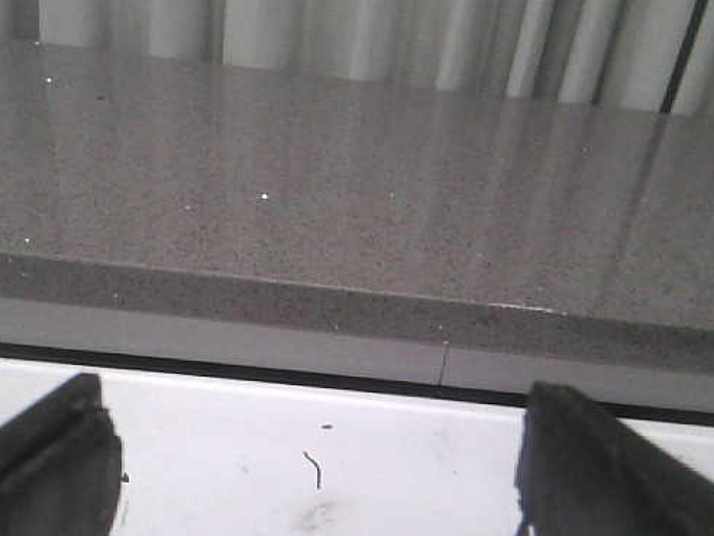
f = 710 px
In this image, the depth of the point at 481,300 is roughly 0.53 m.
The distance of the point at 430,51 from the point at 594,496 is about 1.06 m.
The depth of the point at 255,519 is 0.45 m.
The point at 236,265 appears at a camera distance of 0.54 m.
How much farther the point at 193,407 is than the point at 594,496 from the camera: 0.44 m.
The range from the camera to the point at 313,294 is 0.53 m.
